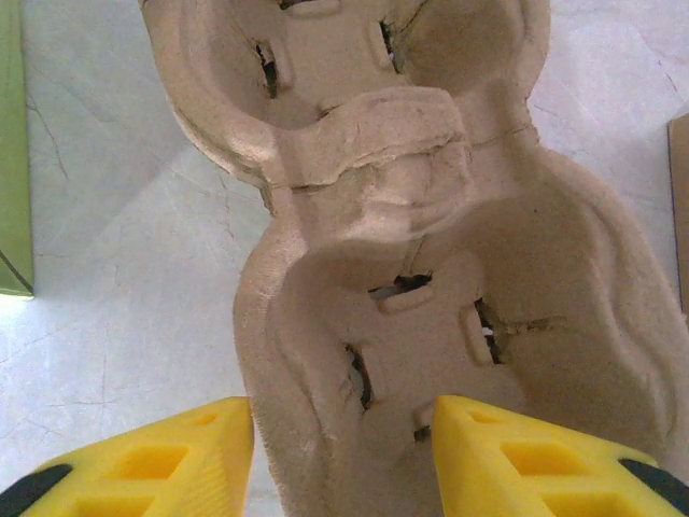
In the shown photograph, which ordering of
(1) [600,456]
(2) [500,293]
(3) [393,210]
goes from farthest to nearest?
(2) [500,293]
(3) [393,210]
(1) [600,456]

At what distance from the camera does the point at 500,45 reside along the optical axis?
112 mm

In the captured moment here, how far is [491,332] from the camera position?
0.137 m

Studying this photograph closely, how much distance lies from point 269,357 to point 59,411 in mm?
94

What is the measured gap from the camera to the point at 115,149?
0.504 ft

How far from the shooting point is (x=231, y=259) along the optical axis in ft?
0.503

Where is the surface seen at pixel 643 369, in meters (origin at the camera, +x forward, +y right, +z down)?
(0.102, 0.075, 0.027)

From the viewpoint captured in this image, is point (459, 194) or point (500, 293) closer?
point (459, 194)

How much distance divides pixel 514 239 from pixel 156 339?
0.396 ft

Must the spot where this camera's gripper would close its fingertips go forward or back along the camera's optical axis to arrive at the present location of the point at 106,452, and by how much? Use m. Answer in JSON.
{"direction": "back", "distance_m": 0.026}

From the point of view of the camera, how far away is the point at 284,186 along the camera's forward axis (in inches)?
3.83

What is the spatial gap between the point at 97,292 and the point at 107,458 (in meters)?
0.094

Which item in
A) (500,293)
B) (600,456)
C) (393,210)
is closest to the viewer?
(600,456)

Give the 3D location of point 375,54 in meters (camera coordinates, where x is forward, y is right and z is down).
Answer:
(0.140, 0.012, -0.068)

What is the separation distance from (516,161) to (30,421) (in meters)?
0.168

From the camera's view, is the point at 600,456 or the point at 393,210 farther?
the point at 393,210

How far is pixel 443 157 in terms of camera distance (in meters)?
0.102

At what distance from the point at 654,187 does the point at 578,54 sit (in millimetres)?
69

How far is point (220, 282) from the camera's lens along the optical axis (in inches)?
5.96

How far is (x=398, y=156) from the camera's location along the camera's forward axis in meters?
0.100

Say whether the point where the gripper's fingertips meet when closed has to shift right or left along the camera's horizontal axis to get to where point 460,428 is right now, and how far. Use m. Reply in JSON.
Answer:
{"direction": "right", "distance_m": 0.021}

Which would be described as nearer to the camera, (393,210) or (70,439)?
(393,210)

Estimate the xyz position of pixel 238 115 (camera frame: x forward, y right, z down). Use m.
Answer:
(0.099, -0.023, -0.034)

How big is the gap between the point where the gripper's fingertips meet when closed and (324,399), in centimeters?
0.7

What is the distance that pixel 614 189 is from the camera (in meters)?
0.182

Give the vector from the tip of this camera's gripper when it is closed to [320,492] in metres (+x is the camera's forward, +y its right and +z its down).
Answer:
(0.000, -0.005, 0.016)

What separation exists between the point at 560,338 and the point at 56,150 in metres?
0.176
